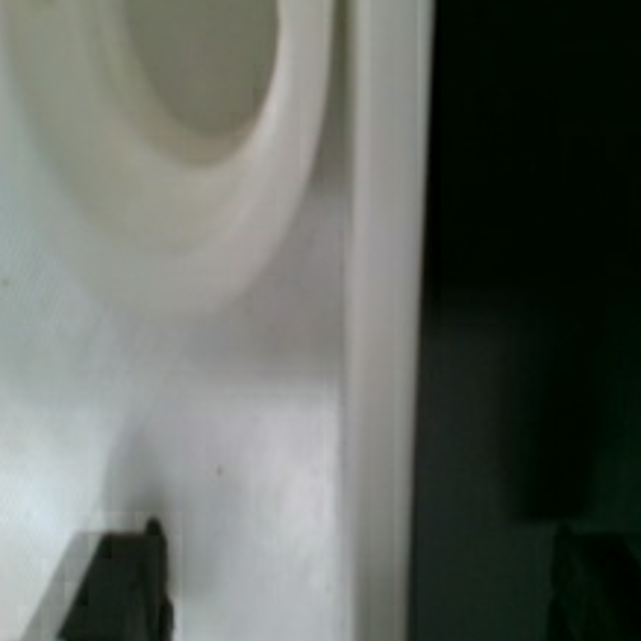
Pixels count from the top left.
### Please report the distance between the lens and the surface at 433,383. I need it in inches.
3.3 inches

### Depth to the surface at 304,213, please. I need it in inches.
3.0 inches

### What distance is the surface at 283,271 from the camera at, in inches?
3.1 inches

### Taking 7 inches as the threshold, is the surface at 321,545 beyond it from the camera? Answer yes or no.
no

